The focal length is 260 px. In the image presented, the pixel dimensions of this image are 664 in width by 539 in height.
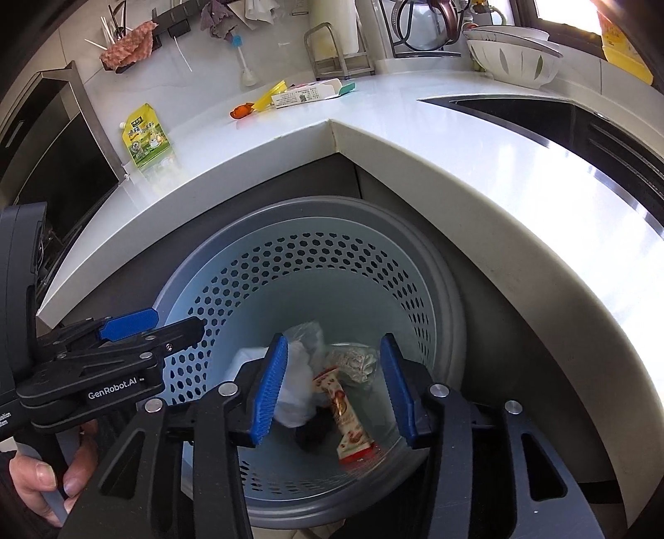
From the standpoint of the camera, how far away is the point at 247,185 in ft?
0.728

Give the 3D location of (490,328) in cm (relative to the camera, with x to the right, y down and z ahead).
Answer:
(8.9, 2.6, 12.4)

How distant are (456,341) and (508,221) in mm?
70

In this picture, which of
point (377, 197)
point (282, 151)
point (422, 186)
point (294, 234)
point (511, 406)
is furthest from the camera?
point (294, 234)

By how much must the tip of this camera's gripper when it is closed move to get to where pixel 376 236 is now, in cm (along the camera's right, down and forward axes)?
(3.5, -7.5, 8.1)

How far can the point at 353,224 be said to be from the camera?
223 millimetres

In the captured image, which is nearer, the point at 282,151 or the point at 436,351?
the point at 436,351

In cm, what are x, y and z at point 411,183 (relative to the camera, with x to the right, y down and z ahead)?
(4.5, -5.7, 13.4)

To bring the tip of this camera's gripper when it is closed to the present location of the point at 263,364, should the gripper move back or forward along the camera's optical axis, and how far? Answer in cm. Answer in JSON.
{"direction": "back", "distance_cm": 3.4}

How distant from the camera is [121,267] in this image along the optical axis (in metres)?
0.216

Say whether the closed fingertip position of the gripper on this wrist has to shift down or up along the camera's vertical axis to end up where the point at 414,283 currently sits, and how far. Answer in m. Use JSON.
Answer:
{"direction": "up", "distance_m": 0.036}

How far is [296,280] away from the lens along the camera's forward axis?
12.17 inches

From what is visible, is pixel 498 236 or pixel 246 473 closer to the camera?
pixel 498 236

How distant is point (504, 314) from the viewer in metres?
0.109

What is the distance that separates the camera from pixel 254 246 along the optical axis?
265 millimetres

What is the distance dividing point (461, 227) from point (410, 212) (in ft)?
0.247

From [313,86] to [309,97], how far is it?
0.020 meters

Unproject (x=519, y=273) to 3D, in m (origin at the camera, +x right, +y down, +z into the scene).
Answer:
(0.073, -0.004, 0.080)

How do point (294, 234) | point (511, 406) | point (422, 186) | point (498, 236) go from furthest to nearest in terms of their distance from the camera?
point (294, 234) → point (422, 186) → point (498, 236) → point (511, 406)

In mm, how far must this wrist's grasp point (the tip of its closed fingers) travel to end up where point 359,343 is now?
229

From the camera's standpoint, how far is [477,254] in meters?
0.105

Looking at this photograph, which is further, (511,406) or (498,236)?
(498,236)

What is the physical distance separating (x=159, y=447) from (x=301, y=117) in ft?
0.963

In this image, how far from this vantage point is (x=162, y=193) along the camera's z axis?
20.6cm

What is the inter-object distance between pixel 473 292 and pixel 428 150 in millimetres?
85

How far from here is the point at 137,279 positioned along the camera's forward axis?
237 millimetres

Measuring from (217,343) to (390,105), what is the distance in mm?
322
